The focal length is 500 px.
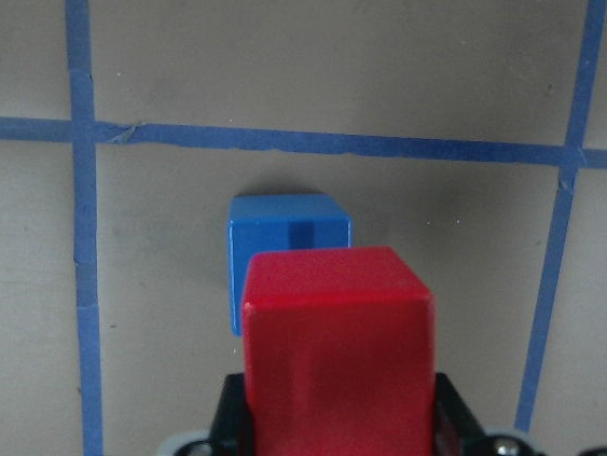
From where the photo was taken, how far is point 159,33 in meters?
0.218

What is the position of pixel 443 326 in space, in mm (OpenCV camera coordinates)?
(75, 52, 269)

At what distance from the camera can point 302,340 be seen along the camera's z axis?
127mm

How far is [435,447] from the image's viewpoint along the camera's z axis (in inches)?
5.66

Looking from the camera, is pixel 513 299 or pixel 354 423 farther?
pixel 513 299

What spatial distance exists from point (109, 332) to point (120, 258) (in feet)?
0.129

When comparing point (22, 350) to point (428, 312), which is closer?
point (428, 312)

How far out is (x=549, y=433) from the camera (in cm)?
29.5

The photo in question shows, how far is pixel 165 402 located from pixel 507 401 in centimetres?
18.9

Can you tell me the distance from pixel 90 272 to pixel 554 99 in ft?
0.790

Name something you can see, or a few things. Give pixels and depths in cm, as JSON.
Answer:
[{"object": "blue block", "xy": [287, 237], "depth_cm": 19.6}, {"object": "red block", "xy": [338, 354], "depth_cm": 12.8}]

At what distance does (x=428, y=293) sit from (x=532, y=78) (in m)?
0.163

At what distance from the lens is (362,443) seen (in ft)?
0.431

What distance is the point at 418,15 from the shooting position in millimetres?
229

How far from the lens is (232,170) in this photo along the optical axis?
23.6cm

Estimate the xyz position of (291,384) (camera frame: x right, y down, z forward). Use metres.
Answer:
(-0.003, 0.040, 0.128)

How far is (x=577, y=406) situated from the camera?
292mm

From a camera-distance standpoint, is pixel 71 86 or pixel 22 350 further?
pixel 22 350
